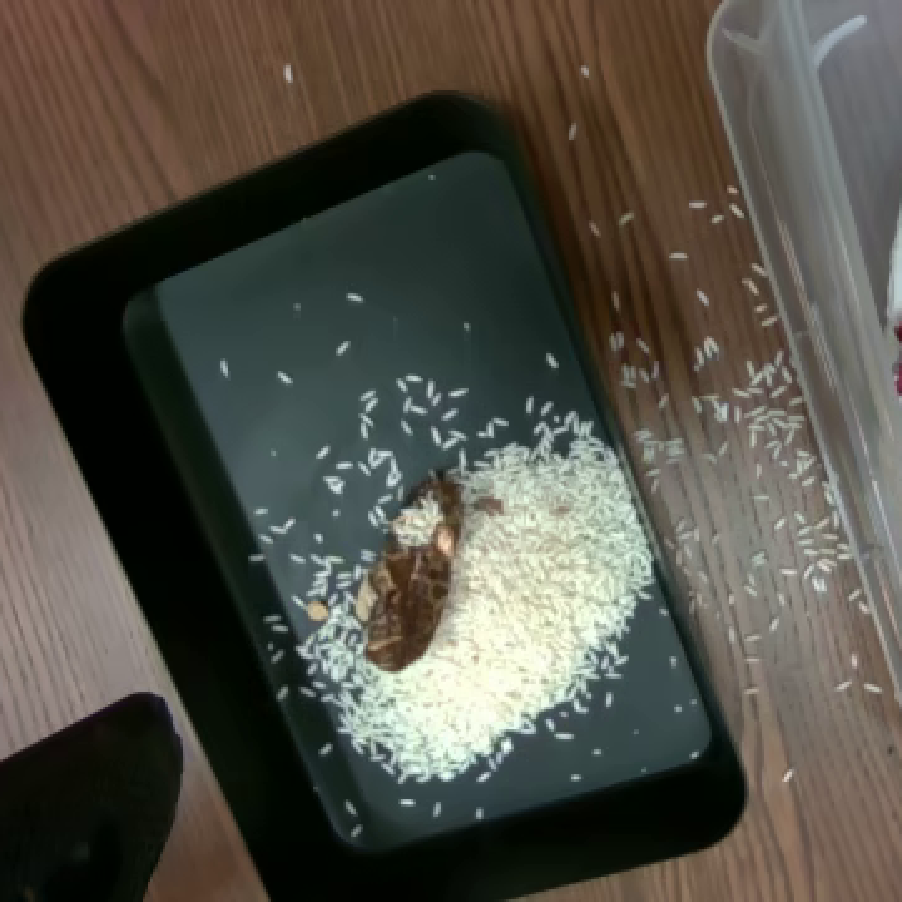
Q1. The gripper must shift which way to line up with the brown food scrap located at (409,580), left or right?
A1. left

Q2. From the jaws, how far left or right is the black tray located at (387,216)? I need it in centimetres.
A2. 6.8cm to the left

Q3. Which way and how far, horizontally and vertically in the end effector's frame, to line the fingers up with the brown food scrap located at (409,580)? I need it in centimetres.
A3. 5.9cm to the left, then 9.8cm down

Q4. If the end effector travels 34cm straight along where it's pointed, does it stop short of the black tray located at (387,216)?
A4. no

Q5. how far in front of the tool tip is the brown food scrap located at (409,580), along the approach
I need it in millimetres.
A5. 173mm

